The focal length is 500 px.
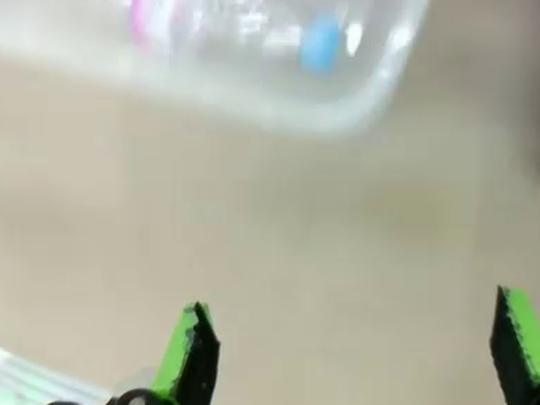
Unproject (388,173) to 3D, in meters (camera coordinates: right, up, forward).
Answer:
(0.096, 0.024, 0.403)

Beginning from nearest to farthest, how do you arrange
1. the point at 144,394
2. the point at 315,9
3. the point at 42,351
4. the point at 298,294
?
the point at 144,394
the point at 315,9
the point at 298,294
the point at 42,351

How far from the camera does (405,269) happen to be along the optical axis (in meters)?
0.413

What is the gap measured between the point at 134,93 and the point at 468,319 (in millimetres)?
357

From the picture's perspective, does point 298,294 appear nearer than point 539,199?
No

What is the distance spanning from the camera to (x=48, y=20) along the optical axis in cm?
44.3

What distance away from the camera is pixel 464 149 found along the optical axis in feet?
1.269

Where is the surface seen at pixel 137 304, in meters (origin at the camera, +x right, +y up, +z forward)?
(-0.130, -0.098, 0.474)

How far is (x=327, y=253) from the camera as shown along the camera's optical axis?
1.395 ft

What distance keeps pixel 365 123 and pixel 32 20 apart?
34.1cm

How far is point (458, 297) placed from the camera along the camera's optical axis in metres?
0.408

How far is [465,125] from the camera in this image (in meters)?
0.383

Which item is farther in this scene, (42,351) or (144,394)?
(42,351)

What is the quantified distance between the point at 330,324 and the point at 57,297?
28.3 cm

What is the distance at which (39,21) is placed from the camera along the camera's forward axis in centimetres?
44.5

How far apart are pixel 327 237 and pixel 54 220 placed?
272 mm

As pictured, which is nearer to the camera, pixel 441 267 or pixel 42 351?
pixel 441 267

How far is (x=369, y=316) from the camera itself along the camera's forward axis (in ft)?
1.401

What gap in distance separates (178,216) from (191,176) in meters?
0.039

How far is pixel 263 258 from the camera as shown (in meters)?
0.438

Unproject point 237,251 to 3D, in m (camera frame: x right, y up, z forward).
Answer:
(-0.029, -0.043, 0.442)

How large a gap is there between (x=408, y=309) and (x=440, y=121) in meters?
0.163

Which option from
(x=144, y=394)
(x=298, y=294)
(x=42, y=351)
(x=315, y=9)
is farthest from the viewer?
(x=42, y=351)
